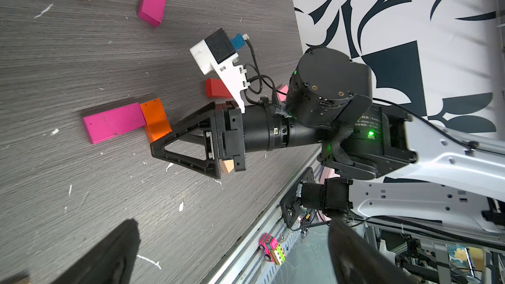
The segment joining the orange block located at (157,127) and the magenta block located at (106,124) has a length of 0.06 meters.
